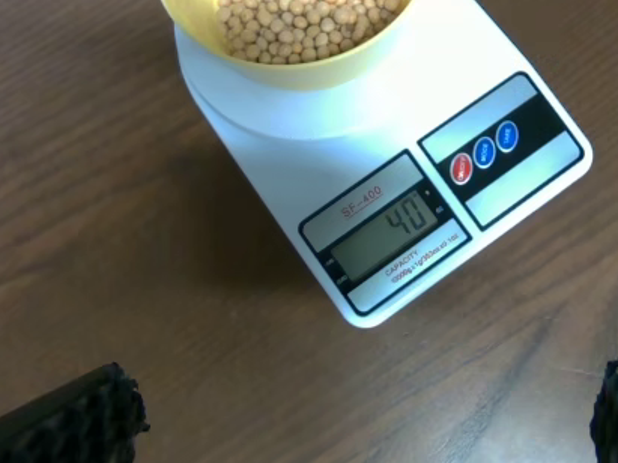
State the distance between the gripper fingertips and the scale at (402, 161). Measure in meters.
I'd put it at 0.163 m.

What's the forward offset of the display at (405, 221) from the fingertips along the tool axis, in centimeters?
Looks like 14.7 cm.

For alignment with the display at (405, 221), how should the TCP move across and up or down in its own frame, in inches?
It's 0.7 in right and 1.2 in down.

